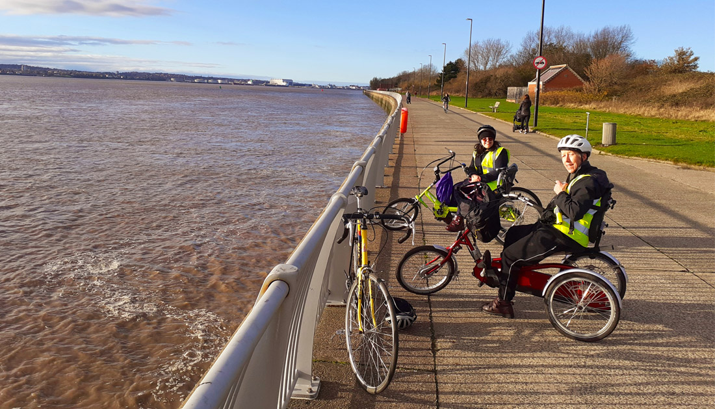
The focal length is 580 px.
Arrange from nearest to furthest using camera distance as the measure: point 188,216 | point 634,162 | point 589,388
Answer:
point 589,388 → point 188,216 → point 634,162

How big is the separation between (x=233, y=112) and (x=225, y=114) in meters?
4.53

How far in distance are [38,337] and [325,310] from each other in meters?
3.41

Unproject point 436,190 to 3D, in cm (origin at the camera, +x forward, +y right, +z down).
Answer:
(687, 93, -16)

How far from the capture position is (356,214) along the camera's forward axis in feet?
12.9

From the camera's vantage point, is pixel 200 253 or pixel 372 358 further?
pixel 200 253

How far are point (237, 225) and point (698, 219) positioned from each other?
756 centimetres

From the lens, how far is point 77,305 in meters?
6.99

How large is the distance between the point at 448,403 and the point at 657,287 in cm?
319

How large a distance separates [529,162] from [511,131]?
35.0ft

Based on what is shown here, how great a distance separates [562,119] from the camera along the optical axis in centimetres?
3250

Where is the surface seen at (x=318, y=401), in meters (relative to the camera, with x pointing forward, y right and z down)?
(3.50, -0.23, 1.18)

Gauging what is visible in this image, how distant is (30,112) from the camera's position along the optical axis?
50312 millimetres

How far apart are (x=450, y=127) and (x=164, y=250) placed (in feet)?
64.4

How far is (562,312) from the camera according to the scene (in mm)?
4531

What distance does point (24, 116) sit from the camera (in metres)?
45.0

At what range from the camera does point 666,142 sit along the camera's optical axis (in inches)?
774

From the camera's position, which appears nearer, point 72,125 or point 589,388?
point 589,388

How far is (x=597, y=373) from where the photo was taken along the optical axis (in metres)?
3.94

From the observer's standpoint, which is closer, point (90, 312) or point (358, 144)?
point (90, 312)

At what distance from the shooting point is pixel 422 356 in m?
4.11

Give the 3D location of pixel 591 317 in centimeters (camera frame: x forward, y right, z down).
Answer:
(455, 183, 88)

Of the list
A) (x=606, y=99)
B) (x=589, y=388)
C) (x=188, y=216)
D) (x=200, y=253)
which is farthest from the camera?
(x=606, y=99)
